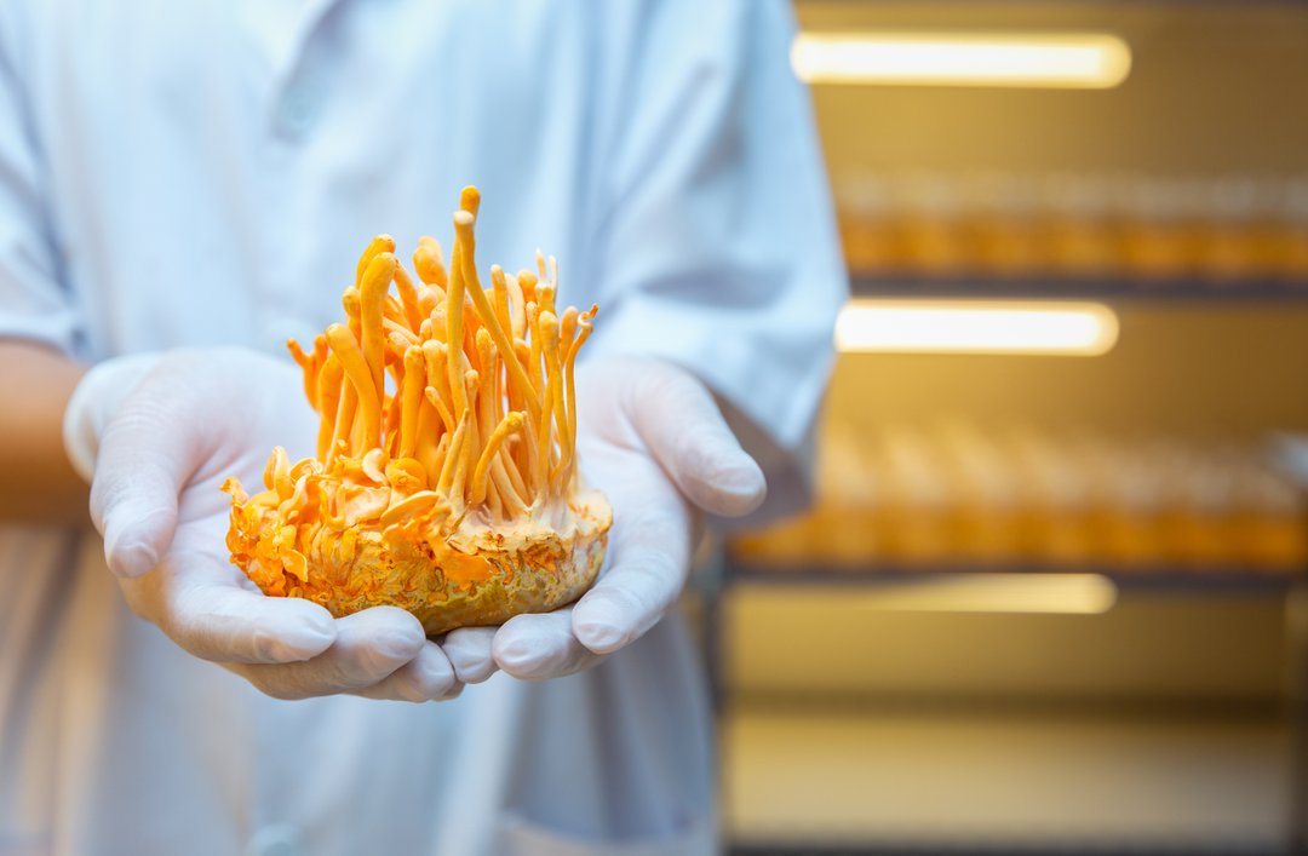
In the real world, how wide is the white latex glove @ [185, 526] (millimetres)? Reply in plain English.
My estimate is 83 mm.
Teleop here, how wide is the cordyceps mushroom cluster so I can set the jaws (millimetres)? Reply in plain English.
I'd say 110 mm.
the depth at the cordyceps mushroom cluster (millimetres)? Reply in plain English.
Close to 706 mm.
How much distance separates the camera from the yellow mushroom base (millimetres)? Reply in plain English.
Its depth is about 684 mm.
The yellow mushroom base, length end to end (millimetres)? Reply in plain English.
It's about 122 mm long.
